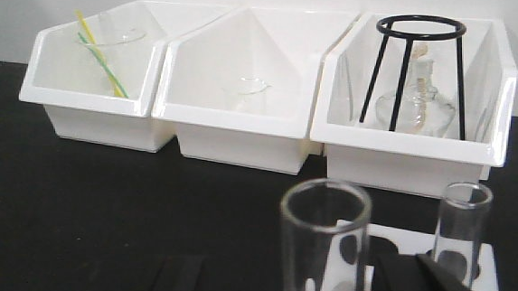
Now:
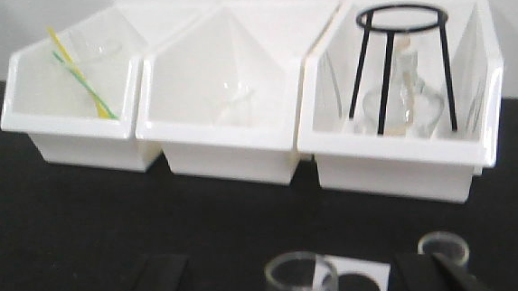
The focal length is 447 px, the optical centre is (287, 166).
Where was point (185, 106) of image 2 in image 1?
[202, 94]
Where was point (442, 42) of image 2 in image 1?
[458, 53]
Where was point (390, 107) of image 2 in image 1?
[403, 108]
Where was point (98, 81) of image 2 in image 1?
[119, 64]
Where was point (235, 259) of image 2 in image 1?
[239, 238]
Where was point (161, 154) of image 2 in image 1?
[173, 137]
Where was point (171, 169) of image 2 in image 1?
[181, 152]
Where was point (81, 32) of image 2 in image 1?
[107, 17]
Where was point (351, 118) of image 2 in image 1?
[361, 121]
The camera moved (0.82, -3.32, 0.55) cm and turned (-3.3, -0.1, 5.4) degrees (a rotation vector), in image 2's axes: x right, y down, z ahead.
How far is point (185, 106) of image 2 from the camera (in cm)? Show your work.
Same point in image 1: (202, 94)
Lens distortion: small
Without the rotation = (202, 94) rotated by (3.3, 0.1, -5.4) degrees = (194, 76)
Disparity in y = 76 - 106 = -30 px
Pixels from centre = 76 - 166 = -90 px
Depth = (focal length * move down - pixels from centre * move ahead) / disparity = (447 * (-3.32) - (-90) * 0.55) / (-30) = (-1484.04 - (-49.5)) / (-30) = -1434.54 / (-30) = 47.8 cm
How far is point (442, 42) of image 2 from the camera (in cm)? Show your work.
Same point in image 1: (458, 53)
Lens distortion: small
Without the rotation = (458, 53) rotated by (3.3, 0.1, -5.4) degrees = (449, 9)
Disparity in y = 9 - 42 = -33 px
Pixels from centre = 9 - 166 = -157 px
Depth = (focal length * move down - pixels from centre * move ahead) / disparity = (447 * (-3.32) - (-157) * 0.55) / (-33) = (-1484.04 - (-86.35)) / (-33) = -1397.69 / (-33) = 42.4 cm
